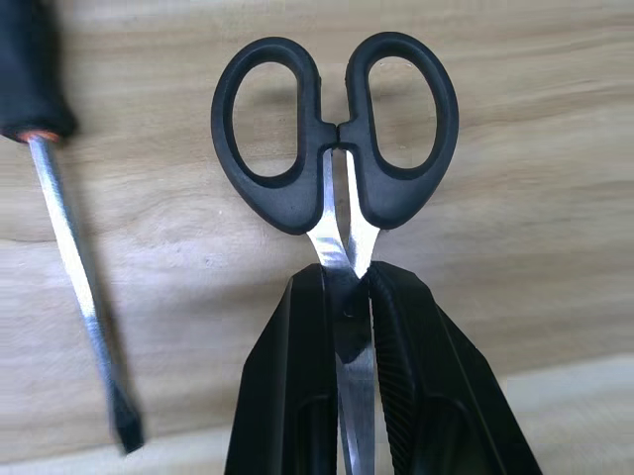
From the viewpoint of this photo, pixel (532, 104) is 13.5 cm away.
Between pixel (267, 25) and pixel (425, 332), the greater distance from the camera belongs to pixel (267, 25).
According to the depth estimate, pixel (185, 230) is 12.5 cm from the camera.
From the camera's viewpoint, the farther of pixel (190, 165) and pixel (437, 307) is pixel (190, 165).
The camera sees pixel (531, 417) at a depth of 12.3 cm.
